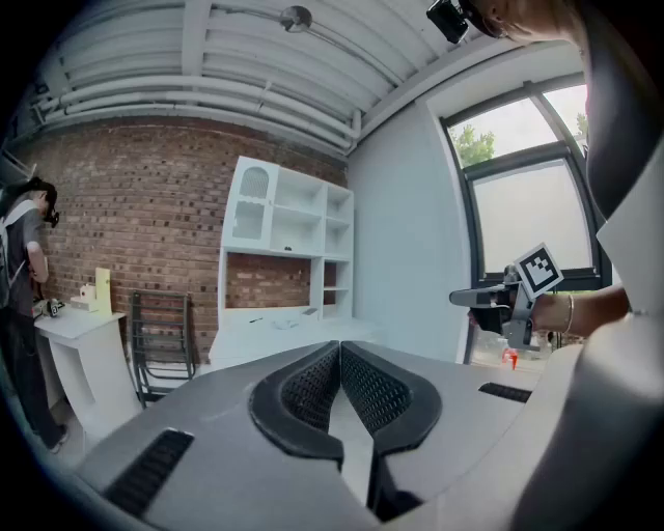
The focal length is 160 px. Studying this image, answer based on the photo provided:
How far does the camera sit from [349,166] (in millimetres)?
1800

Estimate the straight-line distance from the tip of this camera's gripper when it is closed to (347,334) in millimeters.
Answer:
897

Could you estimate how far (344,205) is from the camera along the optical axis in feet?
4.85

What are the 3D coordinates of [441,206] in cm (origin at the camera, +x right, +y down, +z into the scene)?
(68.1, -38.5, 87.3)

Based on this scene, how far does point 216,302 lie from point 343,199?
4.808 feet

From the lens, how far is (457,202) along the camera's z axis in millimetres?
833

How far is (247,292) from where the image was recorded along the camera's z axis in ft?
3.83

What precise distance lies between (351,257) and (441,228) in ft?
2.44

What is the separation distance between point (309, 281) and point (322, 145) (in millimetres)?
1560

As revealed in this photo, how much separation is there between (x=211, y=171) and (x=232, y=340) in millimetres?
1349

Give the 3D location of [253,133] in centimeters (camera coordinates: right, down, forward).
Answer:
(-84.0, -135.4, 120.3)

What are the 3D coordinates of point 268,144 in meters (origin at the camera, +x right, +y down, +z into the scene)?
(-0.696, -1.244, 1.295)

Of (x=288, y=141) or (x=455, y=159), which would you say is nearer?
(x=455, y=159)

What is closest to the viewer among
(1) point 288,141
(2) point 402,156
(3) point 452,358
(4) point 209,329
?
(3) point 452,358

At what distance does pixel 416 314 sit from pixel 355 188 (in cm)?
143.2

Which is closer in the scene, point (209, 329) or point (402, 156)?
point (209, 329)

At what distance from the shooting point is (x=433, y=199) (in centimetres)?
92.2

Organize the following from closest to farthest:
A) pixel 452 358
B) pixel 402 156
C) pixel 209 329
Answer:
1. pixel 452 358
2. pixel 209 329
3. pixel 402 156

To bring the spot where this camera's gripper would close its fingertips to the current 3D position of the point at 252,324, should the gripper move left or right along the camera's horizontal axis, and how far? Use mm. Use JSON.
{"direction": "left", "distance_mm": 584}

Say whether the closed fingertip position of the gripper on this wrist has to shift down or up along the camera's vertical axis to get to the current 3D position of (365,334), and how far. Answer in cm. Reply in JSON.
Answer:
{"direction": "down", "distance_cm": 38.8}

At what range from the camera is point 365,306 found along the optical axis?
1.34m

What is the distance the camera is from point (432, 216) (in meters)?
0.93

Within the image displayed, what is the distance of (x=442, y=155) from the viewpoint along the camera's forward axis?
0.85 metres

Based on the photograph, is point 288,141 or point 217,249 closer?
point 217,249

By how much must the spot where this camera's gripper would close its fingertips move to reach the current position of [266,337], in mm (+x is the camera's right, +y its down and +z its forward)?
(-397, 344, 675)

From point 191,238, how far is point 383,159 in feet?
5.96

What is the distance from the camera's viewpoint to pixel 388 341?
111.1cm
